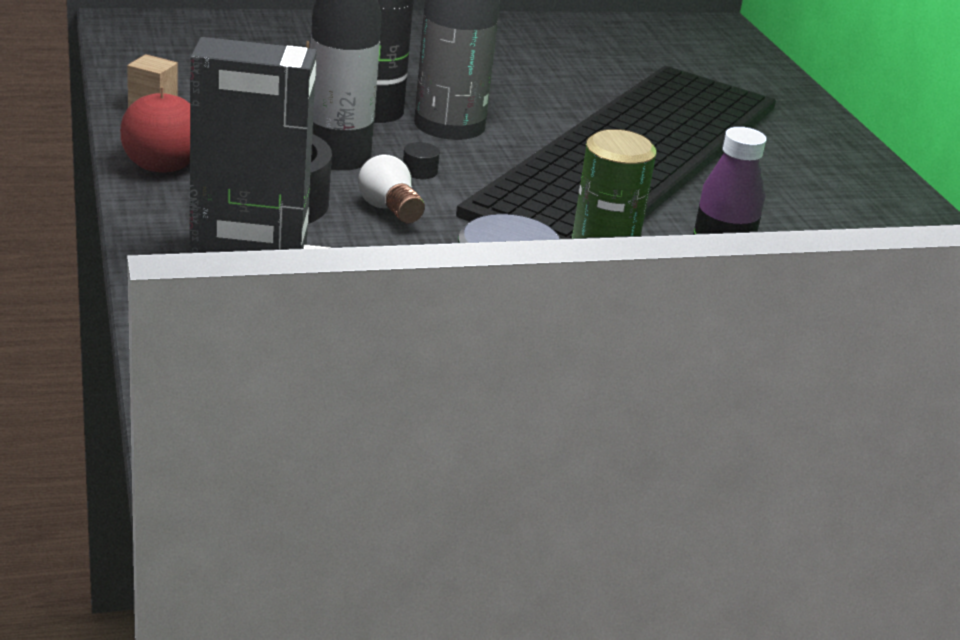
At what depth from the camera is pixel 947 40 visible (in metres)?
1.414

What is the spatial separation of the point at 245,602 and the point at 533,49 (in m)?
1.045

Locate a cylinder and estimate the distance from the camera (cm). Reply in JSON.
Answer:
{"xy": [421, 160], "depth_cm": 133.6}

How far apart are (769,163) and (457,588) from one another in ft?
2.691

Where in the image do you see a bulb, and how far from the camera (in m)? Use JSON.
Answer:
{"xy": [390, 188], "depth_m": 1.255}

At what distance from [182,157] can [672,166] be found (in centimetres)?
44.6

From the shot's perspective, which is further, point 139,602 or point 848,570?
point 848,570

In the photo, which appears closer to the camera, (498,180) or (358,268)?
(358,268)

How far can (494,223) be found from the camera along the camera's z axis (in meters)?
1.213

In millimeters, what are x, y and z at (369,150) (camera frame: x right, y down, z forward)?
(-100, -154, 1356)

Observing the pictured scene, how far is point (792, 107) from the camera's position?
62.40 inches

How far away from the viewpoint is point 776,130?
152.8 centimetres

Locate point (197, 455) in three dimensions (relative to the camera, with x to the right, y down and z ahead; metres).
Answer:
(-0.125, 0.060, 0.661)

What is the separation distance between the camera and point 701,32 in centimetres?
175.3

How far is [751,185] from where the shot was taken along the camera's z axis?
1124 mm

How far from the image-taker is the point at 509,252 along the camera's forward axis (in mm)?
659

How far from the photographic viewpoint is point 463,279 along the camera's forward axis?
0.648 m

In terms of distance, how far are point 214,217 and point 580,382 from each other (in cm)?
54.4

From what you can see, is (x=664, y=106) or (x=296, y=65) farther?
(x=664, y=106)
